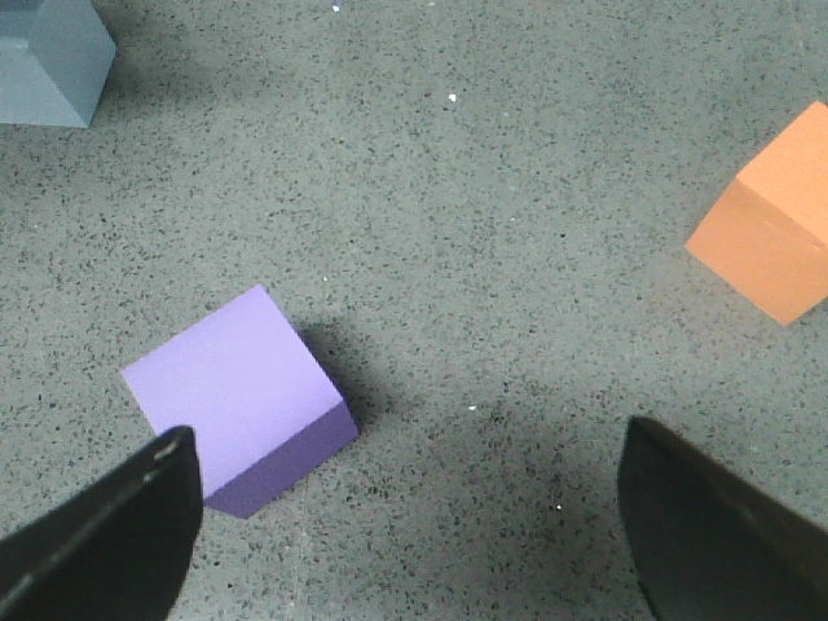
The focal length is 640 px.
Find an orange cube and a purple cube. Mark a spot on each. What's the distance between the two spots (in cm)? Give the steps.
Orange cube: at (770, 247), depth: about 27.7 cm
Purple cube: at (239, 395), depth: about 23.4 cm
Difference in the image plane: about 22.5 cm
Depth difference = 27.7 - 23.4 = 4.3 cm
Total distance = sqrt(difference in the image plane^2 + depth difference^2) = sqrt(22.5^2 + 4.3^2) = 22.9 cm
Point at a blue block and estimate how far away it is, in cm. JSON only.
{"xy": [47, 58], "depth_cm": 32.1}
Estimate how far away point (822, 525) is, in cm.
26.7
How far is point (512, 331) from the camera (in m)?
0.305
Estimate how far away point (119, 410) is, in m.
0.293
